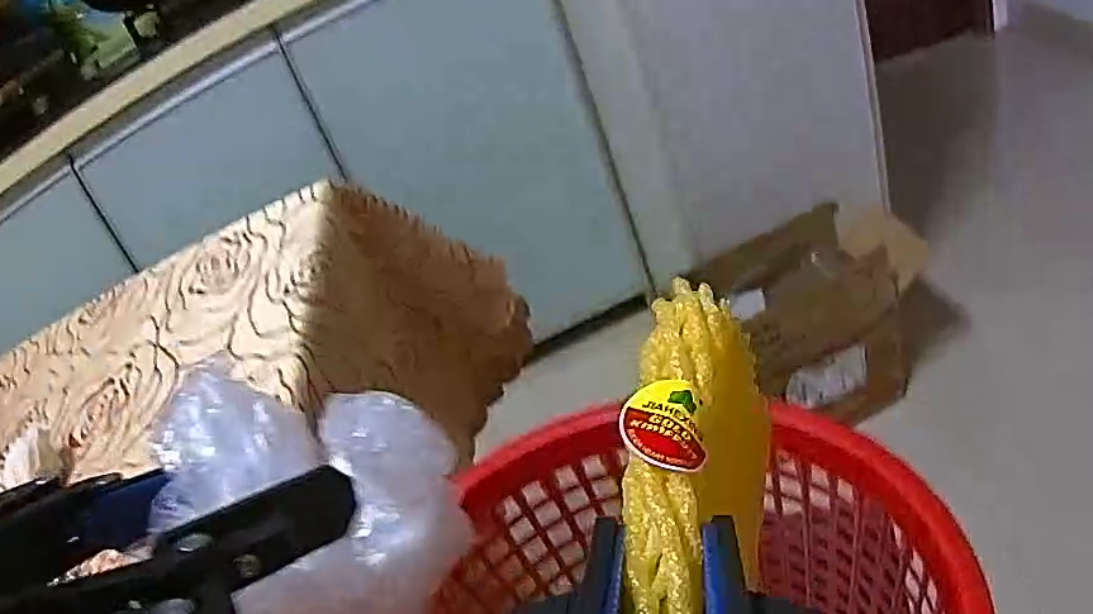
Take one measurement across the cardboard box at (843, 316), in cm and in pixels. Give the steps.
Physical size ≈ 29.9 cm
Opposite edges: (784, 224), (897, 398)
Size in the image = √((897 - 784)² + (398 - 224)²) = 207 px
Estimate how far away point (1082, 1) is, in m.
1.74
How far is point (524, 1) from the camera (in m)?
1.01
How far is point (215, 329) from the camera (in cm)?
41.5
